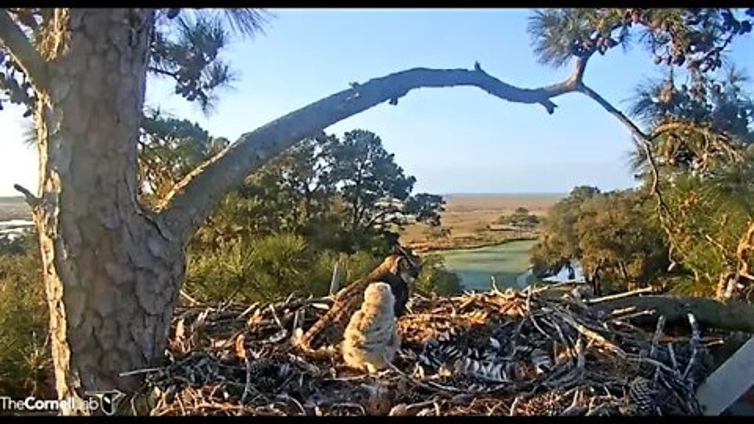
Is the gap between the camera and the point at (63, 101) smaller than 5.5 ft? No
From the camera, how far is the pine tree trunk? The photo places the pine tree trunk at a depth of 11 ft.
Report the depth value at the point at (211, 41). The point at (211, 41) has a depth from the camera of 13 ft.
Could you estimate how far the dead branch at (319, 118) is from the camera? From the lens, the dead branch at (319, 118) is about 12 ft away.
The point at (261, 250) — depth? The range from the camera to the point at (261, 250) is 15 ft.
